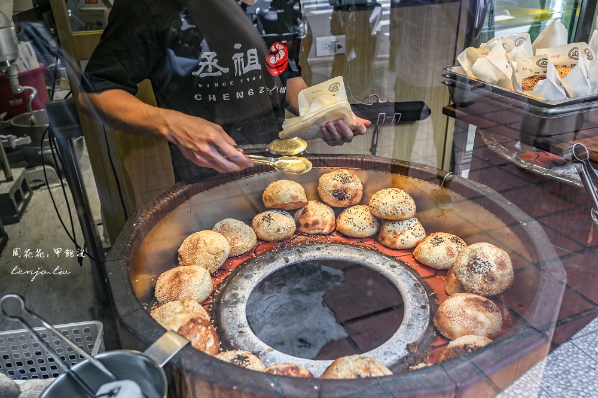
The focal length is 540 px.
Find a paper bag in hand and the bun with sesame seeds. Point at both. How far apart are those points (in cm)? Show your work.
Paper bag in hand: pixel (319, 110), depth ≈ 93.3 cm
Bun with sesame seeds: pixel (468, 316), depth ≈ 75.1 cm
Gap in the image plane ≈ 37.4 cm
Depth gap = 93.3 - 75.1 = 18.2 cm
Straight-line distance = √(gap in the image plane² + depth gap²) = √(37.4² + 18.2²) = 41.6 cm
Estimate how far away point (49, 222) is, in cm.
96.4
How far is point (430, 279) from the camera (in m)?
0.891
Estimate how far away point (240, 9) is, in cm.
85.6
